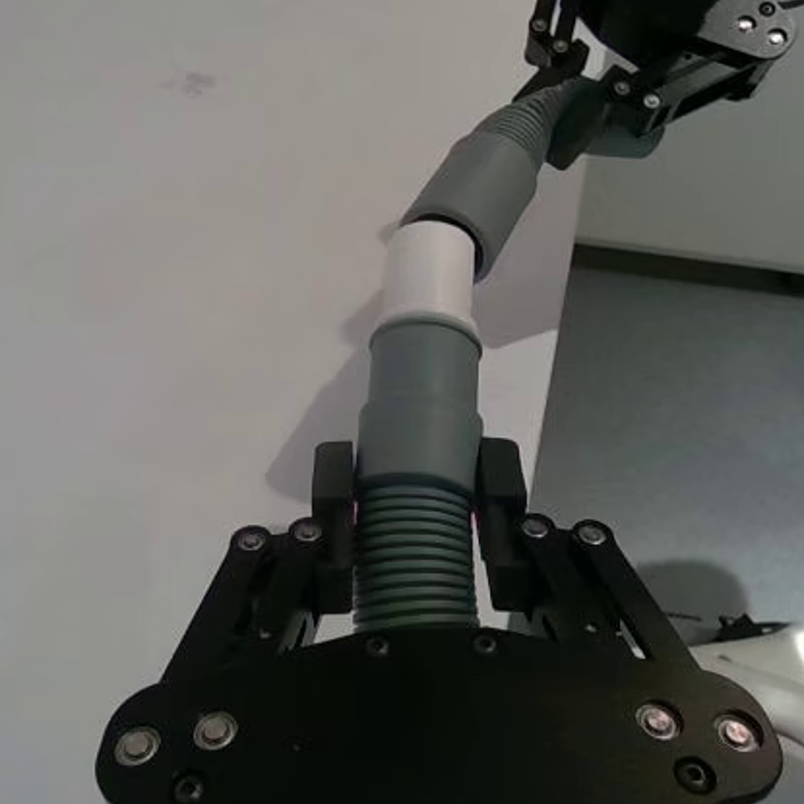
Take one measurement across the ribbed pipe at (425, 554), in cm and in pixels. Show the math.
True size ≈ 2.4 cm
Edges: (357, 559), (471, 552)
Apparent size = √((471 - 357)² + (559 - 552)²) = 114 px
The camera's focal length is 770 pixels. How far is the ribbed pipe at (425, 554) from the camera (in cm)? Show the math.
Distance = focal length × true size / apparent size = 770 × 2.4 / 114 = 16.2 cm
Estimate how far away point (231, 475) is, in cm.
28.3
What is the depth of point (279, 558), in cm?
14.9
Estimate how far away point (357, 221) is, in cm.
33.8
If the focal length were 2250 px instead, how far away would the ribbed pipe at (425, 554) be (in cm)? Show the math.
Distance = focal length × true size / apparent size = 2250 × 2.4 / 114 = 47.4 cm
